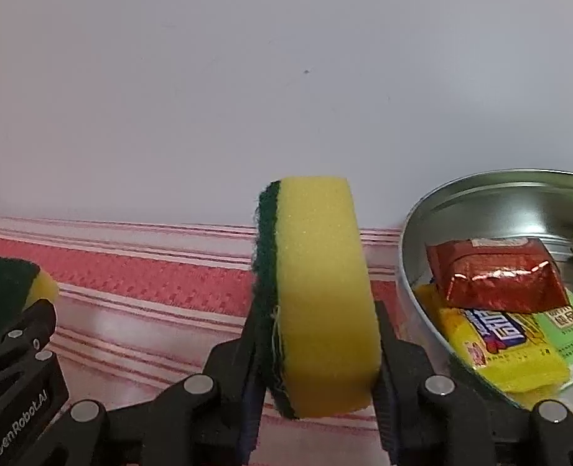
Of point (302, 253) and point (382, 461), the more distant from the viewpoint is point (382, 461).
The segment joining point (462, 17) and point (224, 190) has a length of 25.3 centimeters.
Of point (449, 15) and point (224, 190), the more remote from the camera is point (224, 190).
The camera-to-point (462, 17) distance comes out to 23.7 centimeters.
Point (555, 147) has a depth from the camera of 27.0 centimeters.
